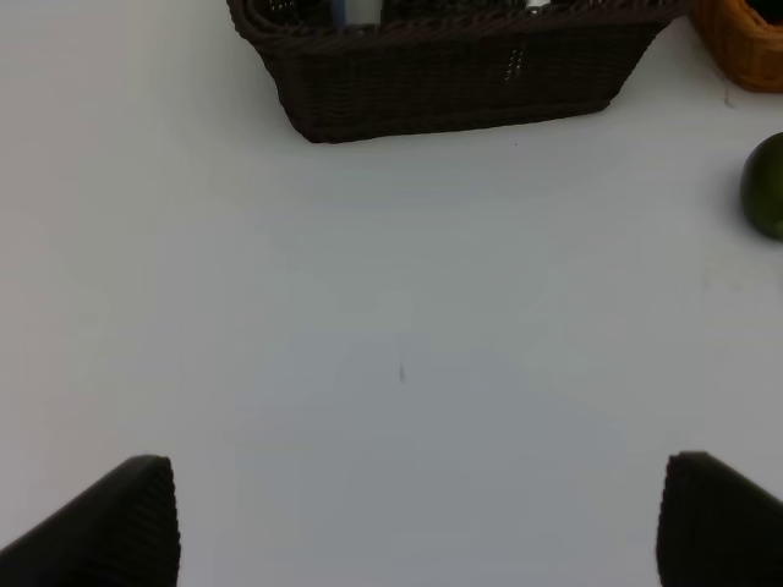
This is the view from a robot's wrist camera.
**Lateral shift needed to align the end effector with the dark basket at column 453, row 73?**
Right 3.5 centimetres.

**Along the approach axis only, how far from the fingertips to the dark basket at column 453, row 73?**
About 40.6 centimetres.

